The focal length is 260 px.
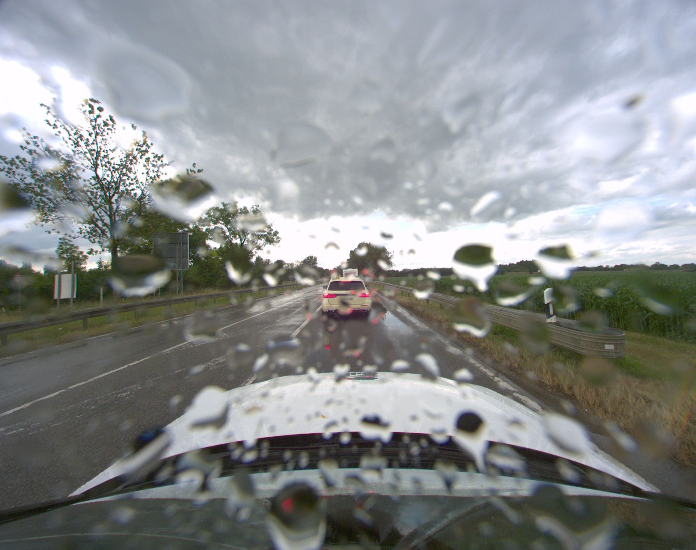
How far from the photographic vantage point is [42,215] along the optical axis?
15.0 metres

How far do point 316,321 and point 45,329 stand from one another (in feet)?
27.7

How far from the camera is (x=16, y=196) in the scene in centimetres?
1339

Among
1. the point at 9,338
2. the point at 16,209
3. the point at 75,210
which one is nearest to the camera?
the point at 9,338

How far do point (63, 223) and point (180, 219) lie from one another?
655 centimetres

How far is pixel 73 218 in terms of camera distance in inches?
645

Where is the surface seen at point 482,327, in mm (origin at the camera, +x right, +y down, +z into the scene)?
(3213, 1326, 6482)

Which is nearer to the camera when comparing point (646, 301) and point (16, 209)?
point (646, 301)

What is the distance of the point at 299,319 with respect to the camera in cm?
909

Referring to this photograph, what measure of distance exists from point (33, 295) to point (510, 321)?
37102 millimetres

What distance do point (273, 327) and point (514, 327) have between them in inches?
243

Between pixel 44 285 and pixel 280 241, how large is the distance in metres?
22.4

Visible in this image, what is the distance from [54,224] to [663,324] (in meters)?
29.2

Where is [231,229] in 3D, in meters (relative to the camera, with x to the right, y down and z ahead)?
(-14.08, -5.01, 30.25)

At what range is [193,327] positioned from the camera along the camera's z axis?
830 cm

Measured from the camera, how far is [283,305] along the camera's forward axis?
14461mm

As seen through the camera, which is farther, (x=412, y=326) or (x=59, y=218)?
(x=59, y=218)

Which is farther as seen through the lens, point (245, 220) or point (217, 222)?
point (245, 220)

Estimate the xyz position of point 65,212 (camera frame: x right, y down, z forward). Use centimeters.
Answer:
(-1698, -358, 1540)

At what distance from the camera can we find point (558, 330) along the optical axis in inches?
162

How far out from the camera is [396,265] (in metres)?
69.7

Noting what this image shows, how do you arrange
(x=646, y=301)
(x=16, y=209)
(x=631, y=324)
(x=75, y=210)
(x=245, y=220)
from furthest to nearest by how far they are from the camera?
(x=245, y=220)
(x=75, y=210)
(x=16, y=209)
(x=631, y=324)
(x=646, y=301)

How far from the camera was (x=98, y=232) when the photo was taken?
1595cm
